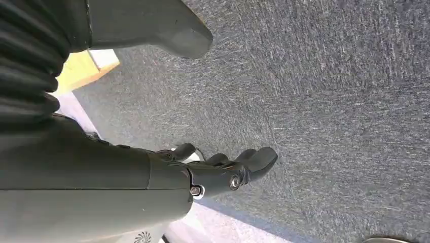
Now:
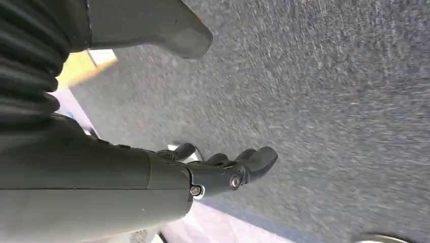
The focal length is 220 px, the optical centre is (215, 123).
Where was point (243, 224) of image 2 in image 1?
[247, 226]
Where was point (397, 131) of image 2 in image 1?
[403, 132]
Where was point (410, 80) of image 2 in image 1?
[415, 79]
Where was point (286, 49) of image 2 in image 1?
[289, 50]
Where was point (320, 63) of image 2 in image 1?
[323, 64]
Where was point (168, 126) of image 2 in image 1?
[170, 129]
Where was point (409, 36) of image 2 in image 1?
[414, 35]
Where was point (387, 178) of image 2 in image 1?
[393, 179]
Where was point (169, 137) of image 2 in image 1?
[171, 140]
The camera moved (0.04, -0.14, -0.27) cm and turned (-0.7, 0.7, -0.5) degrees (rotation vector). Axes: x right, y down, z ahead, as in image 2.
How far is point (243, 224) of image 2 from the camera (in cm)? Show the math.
Match in image 1: (247, 226)
Lens distortion: small
With the camera's turn undone = (247, 226) rotated by (0.7, -0.7, 0.5) degrees = (243, 223)
Parallax in y = 223 - 224 = -1 px, too small to triangulate
Estimated depth: about 148.6 cm
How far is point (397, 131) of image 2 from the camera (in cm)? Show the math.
Match in image 1: (403, 132)
Lens distortion: small
With the camera's turn undone = (403, 132) rotated by (0.7, -0.7, 0.5) degrees = (398, 131)
Parallax in x = 398 - 397 = 1 px, too small to triangulate
Estimated depth: about 58.8 cm
